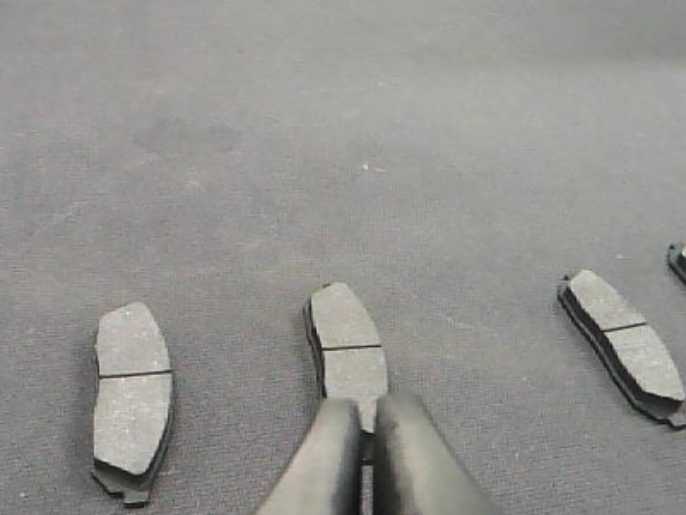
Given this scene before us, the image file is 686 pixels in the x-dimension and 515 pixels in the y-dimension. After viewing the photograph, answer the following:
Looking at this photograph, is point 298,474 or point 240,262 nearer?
point 298,474

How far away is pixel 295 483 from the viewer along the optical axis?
0.325 ft

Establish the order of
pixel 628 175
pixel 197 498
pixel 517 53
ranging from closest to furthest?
pixel 197 498 < pixel 628 175 < pixel 517 53

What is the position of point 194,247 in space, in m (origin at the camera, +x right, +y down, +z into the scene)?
(-0.087, -0.006, 0.496)

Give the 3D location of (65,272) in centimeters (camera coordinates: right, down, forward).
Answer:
(-15.0, 0.8, 46.4)

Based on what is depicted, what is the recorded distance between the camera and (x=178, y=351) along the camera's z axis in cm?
43.4

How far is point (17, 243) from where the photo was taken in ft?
1.562

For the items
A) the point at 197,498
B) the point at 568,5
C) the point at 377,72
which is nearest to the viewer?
the point at 197,498

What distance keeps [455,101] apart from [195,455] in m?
0.395

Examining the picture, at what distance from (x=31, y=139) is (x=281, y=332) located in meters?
0.225

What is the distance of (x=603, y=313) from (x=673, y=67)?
40.6 centimetres

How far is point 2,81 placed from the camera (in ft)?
1.954

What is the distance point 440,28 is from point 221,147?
0.302m

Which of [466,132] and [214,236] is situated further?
[466,132]

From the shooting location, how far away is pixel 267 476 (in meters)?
0.389

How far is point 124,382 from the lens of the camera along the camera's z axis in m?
0.399

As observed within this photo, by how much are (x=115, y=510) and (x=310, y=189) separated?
0.843ft

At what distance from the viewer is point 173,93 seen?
24.43 inches

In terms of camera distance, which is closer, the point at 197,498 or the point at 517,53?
the point at 197,498

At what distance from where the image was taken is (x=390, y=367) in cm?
45.0

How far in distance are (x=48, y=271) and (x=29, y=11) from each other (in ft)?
1.015

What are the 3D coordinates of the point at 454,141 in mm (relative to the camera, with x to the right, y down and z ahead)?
(84, -88, 632)

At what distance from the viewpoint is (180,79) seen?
635mm
